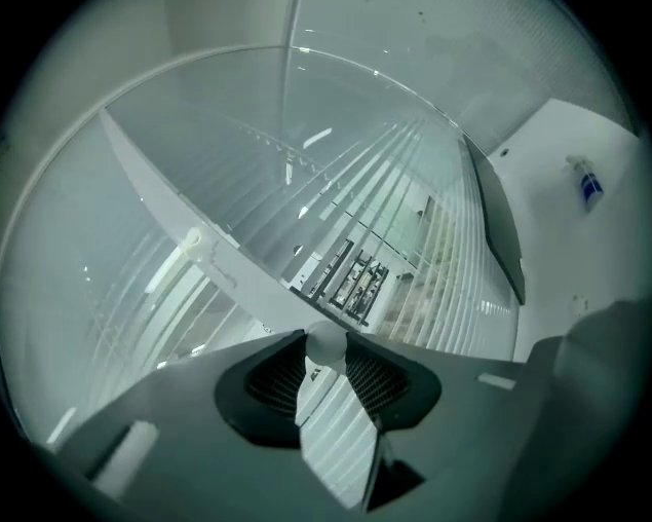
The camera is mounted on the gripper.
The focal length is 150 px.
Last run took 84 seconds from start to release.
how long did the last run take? The last run took 84 seconds.
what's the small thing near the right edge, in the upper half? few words small white item with a blue band
Pick the farther one: the point at (326, 344) or pixel (421, 151). pixel (421, 151)
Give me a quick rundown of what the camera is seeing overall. It's a fisheye view, mostly grey-green and white, with long pale slats and a broad curved white strip across the middle. A dark gripper comes in from the bottom, and there's a pale surface with a small white and blue item on the right. Part of a cluttered area shows between the slats.
Does pixel (348, 272) lie beyond 200 mm of the camera? No.
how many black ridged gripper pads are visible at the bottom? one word Two
